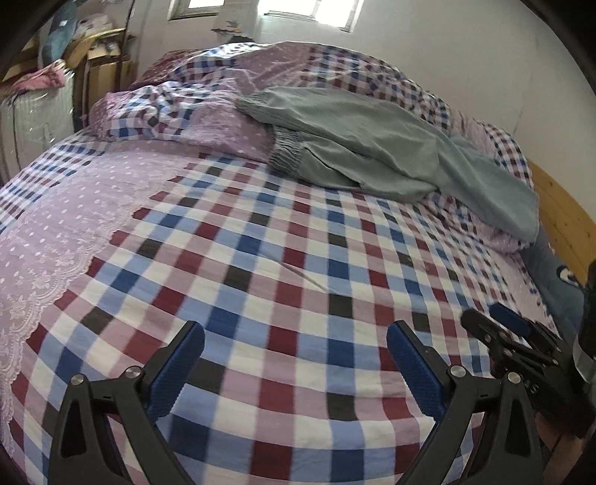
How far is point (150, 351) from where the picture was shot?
0.131 m

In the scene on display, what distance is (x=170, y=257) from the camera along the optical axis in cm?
19.6

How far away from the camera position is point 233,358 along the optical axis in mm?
148

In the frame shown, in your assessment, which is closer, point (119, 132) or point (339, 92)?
point (119, 132)

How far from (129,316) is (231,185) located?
0.763 ft

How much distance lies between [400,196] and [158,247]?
0.445 metres

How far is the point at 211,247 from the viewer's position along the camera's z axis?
221 mm

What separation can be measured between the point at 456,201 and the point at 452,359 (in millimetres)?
507

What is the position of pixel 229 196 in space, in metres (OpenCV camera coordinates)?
(-0.087, -0.083, 0.293)

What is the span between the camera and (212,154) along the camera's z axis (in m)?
0.361

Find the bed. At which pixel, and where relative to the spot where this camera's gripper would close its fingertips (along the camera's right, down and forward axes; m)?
[260,243], offset (-0.035, -0.050, 0.113)

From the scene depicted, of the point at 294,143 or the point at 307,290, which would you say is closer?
the point at 307,290

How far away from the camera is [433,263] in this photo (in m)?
0.300

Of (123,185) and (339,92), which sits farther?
(339,92)

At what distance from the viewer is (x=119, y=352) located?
120 mm

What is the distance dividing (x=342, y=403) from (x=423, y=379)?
9.4 cm

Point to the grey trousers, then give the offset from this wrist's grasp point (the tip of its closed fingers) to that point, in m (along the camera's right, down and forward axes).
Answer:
[391,149], offset (0.245, -0.307, 0.359)

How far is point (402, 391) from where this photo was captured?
0.501ft

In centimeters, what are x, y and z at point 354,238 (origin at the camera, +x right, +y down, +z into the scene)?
(7.8, -2.4, 28.8)

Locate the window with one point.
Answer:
[313,13]
